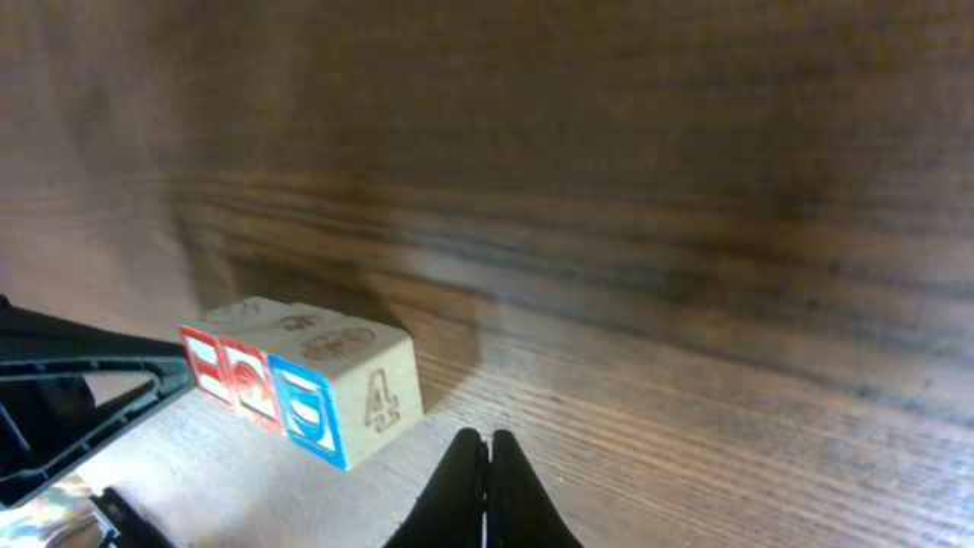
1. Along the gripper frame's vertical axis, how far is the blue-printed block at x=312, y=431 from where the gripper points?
0.9 inches down
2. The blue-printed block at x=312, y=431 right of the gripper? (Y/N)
N
